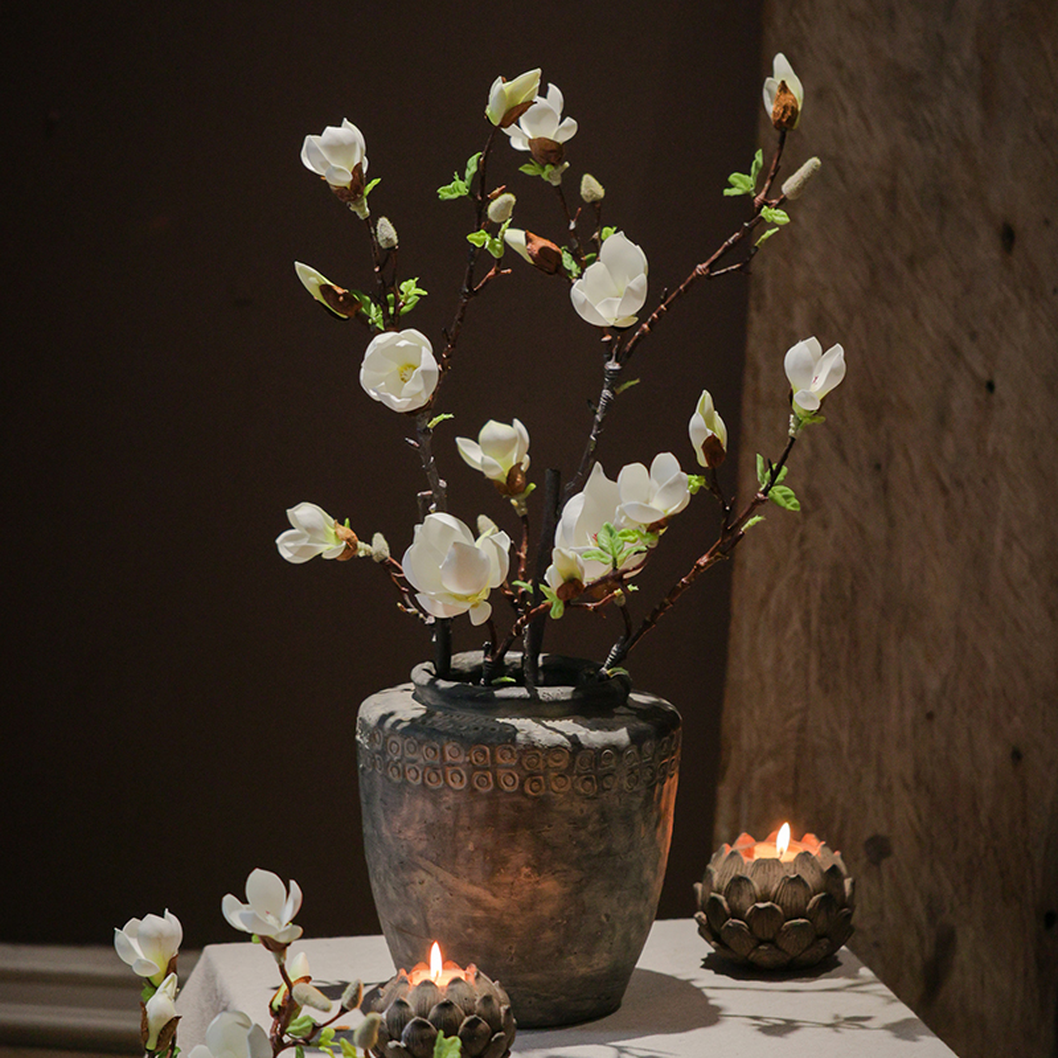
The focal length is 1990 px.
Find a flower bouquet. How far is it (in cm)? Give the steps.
Pixel: (615, 308)
Endpoints: (509, 679), (562, 97)
Size in the image = √((562 - 509)² + (679 - 97)²) = 584 px
Physical size ≈ 40.6 cm
Distance = focal length · physical size / size in the image = 1990 · 40.6 / 584 = 138.3 cm
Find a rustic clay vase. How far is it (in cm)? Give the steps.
Pixel: (521, 828)
Endpoints: (455, 659), (593, 1016)
Size in the image = √((593 - 455)² + (1016 - 659)²) = 383 px
Physical size ≈ 26.9 cm
Distance = focal length · physical size / size in the image = 1990 · 26.9 / 383 = 139.8 cm
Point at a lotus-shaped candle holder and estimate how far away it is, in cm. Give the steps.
Pixel: (775, 902)
Endpoints: (698, 902), (853, 905)
Size in the image = √((853 - 698)² + (905 - 902)²) = 155 px
Physical size ≈ 11.8 cm
Distance = focal length · physical size / size in the image = 1990 · 11.8 / 155 = 151.5 cm
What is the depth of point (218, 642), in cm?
180.5
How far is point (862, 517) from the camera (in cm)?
174.3
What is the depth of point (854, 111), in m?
1.720
